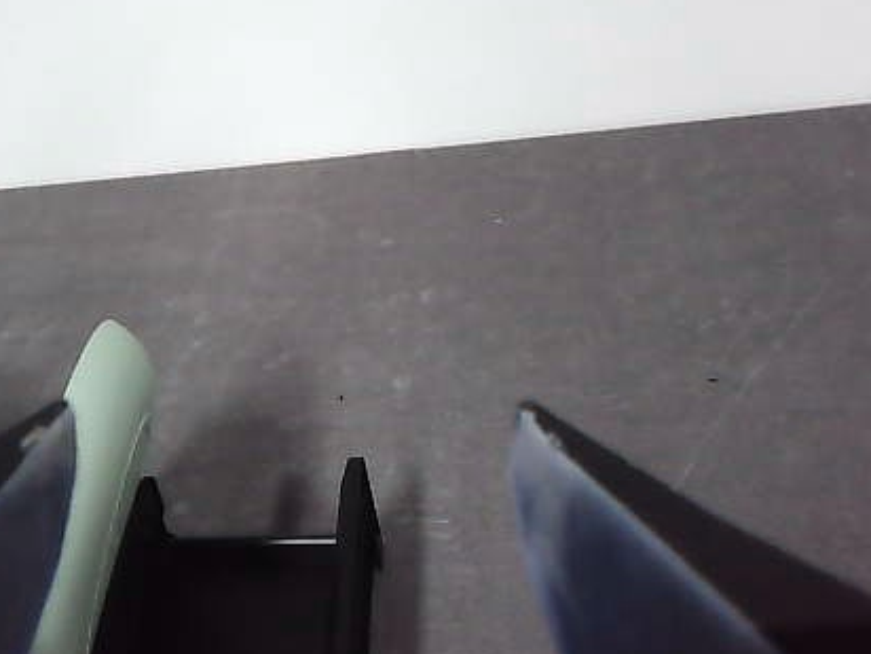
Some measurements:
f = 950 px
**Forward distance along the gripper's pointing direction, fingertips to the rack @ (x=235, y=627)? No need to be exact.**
Around 11 in to go.

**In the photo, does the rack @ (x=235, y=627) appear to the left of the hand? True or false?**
True.

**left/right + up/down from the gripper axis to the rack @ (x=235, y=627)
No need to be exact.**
The gripper should go 1 in to the left and 12 in down.

